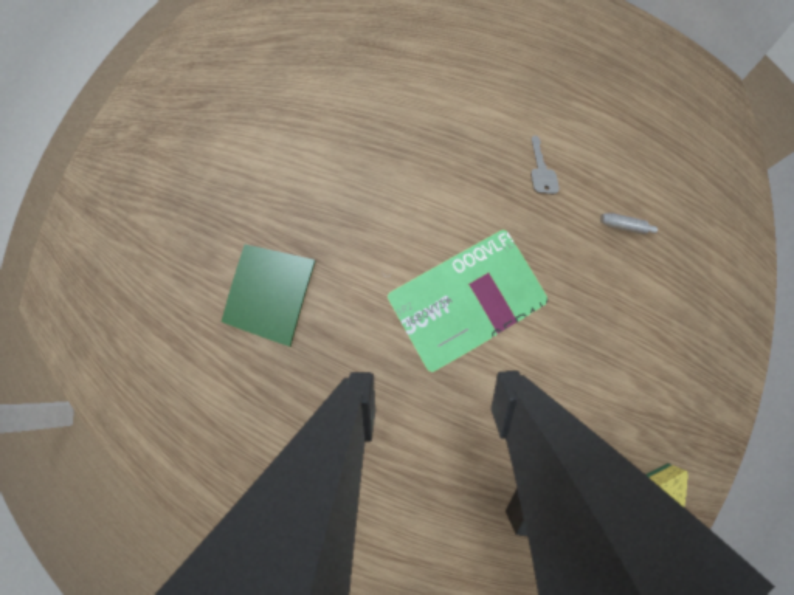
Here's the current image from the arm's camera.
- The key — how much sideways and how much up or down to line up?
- right: 8.4 centimeters, then up: 7.7 centimeters
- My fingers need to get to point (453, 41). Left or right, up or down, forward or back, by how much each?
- right: 3.5 centimeters, then up: 20.6 centimeters, then forward: 21.1 centimeters
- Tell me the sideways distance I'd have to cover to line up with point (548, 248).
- right: 8.2 centimeters
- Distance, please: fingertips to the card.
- roughly 9.8 centimeters
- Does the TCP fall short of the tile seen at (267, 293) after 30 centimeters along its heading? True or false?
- false
